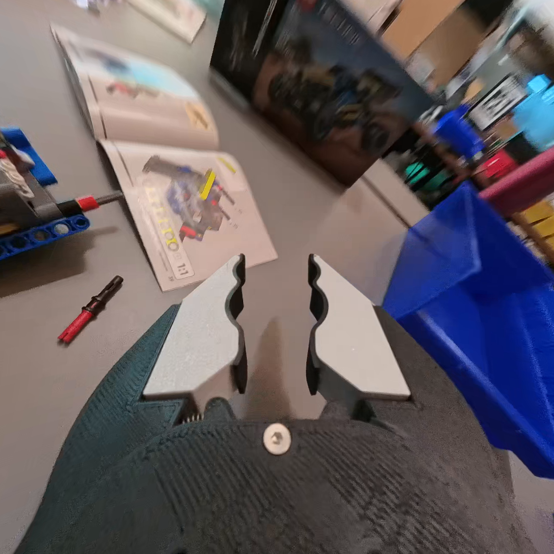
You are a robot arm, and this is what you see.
How far off is pixel (392,155) from whoever took this picture? Answer: Roughly 227.8 cm from the viewpoint.
Between pixel (546,137) and pixel (274,12), which is at greater depth? Answer: Pixel (546,137) is the more distant one.
which is deeper pixel (384,165) or pixel (543,407) Answer: Pixel (384,165) is the farther one.
From the camera's point of view, which is nearer: pixel (450,517) or pixel (469,45)? Answer: Pixel (450,517) is closer to the camera.
